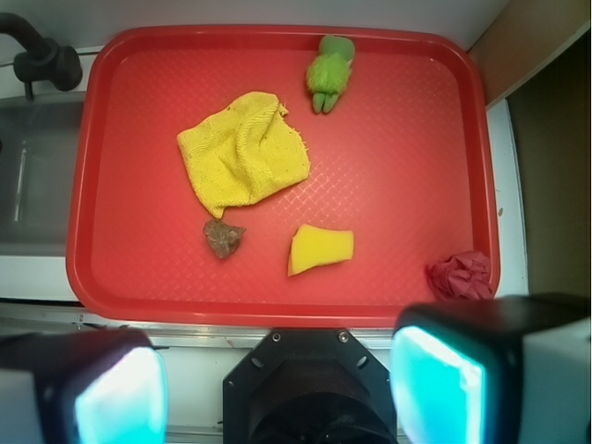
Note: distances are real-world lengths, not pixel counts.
Please give distance of the spot at pixel 172,179 from the spot at pixel 18,295. Reply in plain English.
Close to 20.3 centimetres.
What's the spatial distance between the spot at pixel 119,30 and the spot at pixel 403,79? Reply in plain English.
About 31.8 centimetres, straight-line.
How far away does the spot at pixel 181,247 sit from the point where this was shot? Reply in plain English.
The depth is 29.8 centimetres.
Is the spot at pixel 384,280 more than 47 centimetres from where the picture was taken? Yes or no?
No.
Tell me the distance from the camera to the spot at pixel 403,79. Reply in plain English.
It's roughly 32.7 centimetres from the lens.
